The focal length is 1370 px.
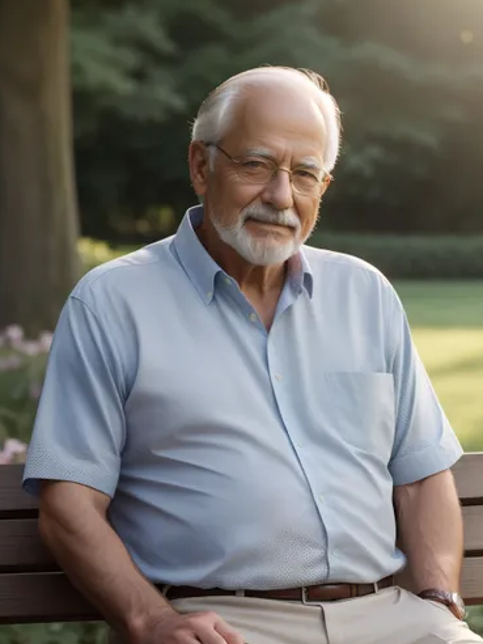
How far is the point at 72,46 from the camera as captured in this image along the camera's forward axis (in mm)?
8887

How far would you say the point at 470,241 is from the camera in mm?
11795

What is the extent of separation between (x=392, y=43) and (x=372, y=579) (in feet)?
27.7

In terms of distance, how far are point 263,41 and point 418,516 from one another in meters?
7.66

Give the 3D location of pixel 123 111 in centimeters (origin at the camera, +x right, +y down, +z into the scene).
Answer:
(-81, -145, 943)

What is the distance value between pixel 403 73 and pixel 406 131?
65cm

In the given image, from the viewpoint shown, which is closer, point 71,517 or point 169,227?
point 71,517

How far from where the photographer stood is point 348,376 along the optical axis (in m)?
2.89

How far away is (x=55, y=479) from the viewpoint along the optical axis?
2.65m

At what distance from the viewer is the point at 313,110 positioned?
292 cm

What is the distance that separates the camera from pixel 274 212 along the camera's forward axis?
2.88 meters

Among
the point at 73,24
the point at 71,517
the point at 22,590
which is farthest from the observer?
the point at 73,24

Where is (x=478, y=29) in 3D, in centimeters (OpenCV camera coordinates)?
(190, -234, 1092)

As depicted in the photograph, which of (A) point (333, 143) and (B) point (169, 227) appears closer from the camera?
(A) point (333, 143)

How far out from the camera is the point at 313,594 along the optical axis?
2.75 meters

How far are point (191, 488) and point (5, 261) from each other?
414 cm

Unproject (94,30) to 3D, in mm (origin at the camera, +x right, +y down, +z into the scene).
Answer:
(-990, -1967, 9222)

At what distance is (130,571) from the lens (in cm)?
260

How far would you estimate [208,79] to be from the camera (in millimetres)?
9739

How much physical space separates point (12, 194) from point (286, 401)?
415 cm

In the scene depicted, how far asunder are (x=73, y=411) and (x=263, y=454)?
0.39 metres

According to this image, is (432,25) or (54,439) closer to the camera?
(54,439)

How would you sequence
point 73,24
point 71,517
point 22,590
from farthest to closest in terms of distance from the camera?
point 73,24
point 22,590
point 71,517
